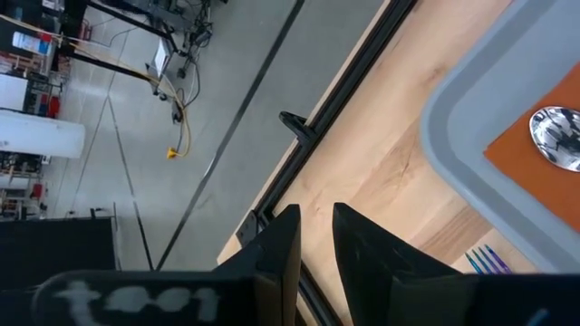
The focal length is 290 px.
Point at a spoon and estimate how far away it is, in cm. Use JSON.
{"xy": [555, 122], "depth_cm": 21.9}
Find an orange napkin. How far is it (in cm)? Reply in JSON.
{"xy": [550, 182], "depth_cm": 23.5}
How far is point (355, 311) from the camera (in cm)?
8.0
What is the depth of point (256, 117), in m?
1.976
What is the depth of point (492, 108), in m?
0.277
